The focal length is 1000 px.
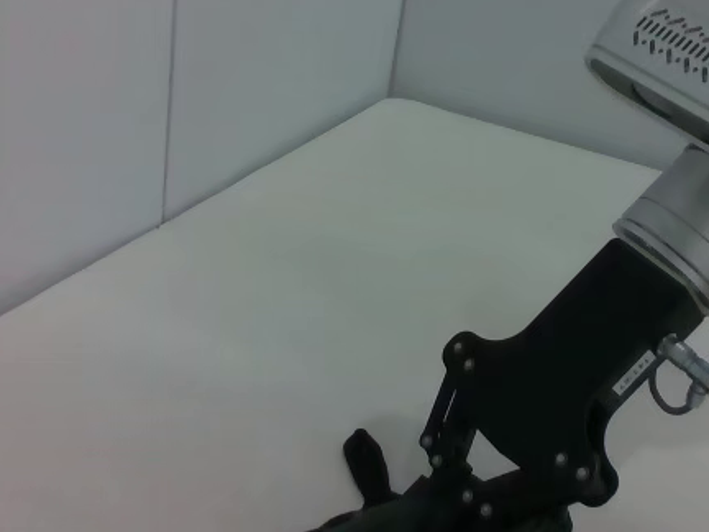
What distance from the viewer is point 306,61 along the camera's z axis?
792 mm

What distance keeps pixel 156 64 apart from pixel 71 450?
0.25 m

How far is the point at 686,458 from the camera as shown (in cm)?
52.7

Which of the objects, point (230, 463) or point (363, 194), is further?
point (363, 194)

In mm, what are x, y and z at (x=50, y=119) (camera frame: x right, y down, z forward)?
(-163, -79, 542)

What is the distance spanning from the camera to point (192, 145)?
680mm

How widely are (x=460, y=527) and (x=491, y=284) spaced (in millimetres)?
292

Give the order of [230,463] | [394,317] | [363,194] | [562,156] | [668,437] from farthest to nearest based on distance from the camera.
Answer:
[562,156]
[363,194]
[394,317]
[668,437]
[230,463]

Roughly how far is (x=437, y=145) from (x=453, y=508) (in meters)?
0.53

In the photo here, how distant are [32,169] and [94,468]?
17.5 centimetres

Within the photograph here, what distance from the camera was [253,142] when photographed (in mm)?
757

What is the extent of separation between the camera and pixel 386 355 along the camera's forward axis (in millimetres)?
573

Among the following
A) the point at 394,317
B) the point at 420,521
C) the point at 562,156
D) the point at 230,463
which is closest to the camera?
the point at 420,521

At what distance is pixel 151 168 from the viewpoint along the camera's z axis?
64.6cm

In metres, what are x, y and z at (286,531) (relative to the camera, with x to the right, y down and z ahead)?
(-0.030, 0.116, 0.441)

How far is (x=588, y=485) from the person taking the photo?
376 mm

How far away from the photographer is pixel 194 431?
0.49 m

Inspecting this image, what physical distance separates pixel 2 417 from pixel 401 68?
597 mm

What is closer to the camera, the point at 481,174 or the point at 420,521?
the point at 420,521

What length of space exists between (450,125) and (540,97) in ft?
0.29

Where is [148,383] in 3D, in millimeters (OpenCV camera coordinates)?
(-106, 60, 520)

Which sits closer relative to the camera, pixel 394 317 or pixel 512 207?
pixel 394 317

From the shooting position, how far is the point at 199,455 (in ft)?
1.56
